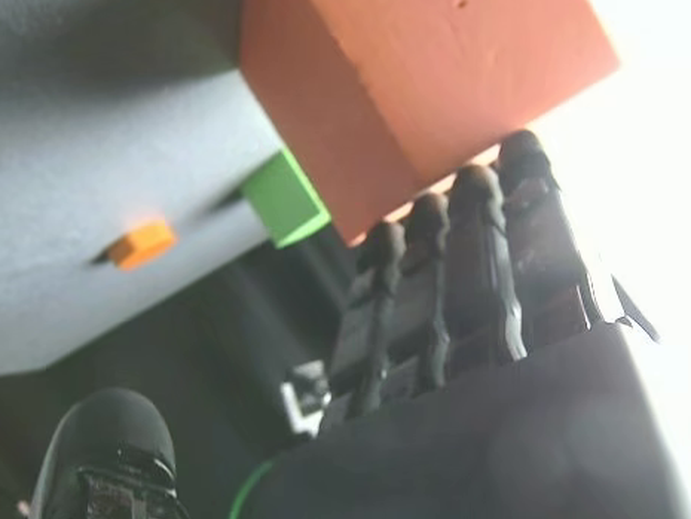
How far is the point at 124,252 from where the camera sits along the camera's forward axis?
40.5 cm

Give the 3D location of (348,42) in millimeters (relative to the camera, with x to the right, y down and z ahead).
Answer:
(1, -69, 167)

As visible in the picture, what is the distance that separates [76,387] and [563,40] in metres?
0.848

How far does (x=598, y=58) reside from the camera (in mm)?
188

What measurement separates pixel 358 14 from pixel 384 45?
0.012 m

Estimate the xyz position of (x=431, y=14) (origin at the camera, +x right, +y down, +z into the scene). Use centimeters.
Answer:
(2.9, -8.2, 17.4)

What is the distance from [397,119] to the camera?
0.165m

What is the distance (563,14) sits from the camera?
0.185m

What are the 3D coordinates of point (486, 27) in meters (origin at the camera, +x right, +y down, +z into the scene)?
(0.050, -0.080, 0.178)

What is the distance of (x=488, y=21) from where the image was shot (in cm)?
17.8

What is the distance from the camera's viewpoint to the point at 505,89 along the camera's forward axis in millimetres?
177

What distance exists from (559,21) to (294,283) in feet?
2.546

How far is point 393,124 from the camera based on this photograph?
164 millimetres

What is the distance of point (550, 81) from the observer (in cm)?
18.2

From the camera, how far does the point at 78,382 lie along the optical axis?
0.801 meters

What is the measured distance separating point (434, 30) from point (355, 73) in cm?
3.3
